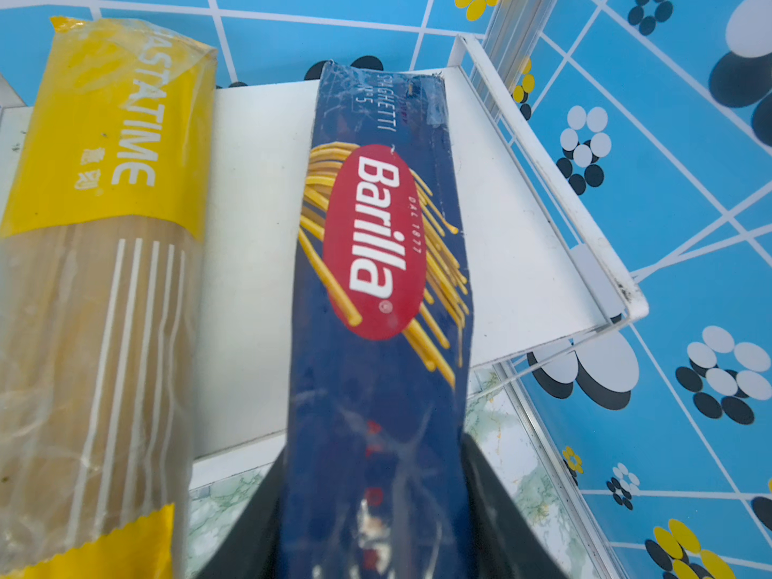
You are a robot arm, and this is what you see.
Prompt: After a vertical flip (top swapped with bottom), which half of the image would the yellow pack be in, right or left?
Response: left

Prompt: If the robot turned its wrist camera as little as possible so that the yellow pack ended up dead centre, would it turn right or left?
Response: left

